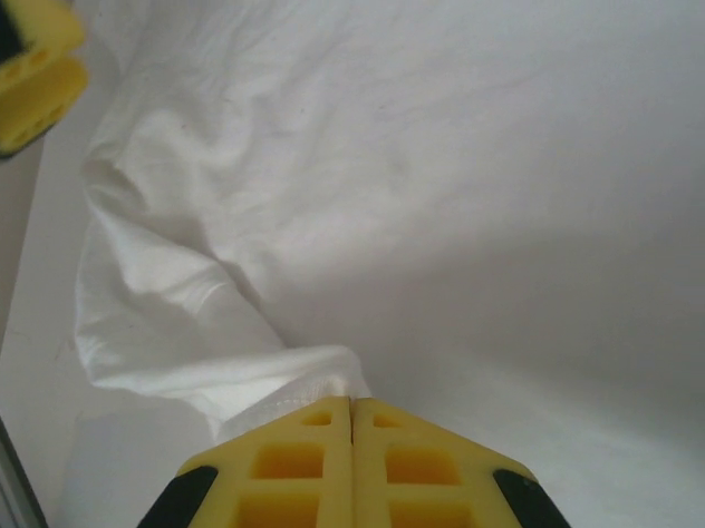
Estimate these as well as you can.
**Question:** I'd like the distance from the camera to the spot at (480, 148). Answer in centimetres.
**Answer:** Maybe 14.7 centimetres.

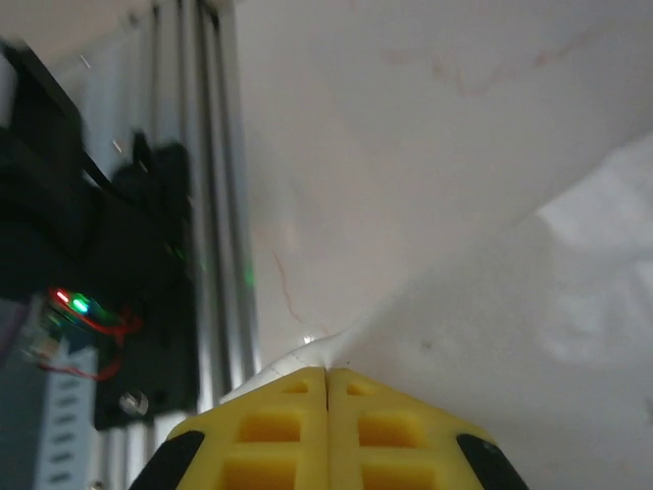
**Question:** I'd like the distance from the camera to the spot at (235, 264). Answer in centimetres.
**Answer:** Maybe 25.6 centimetres.

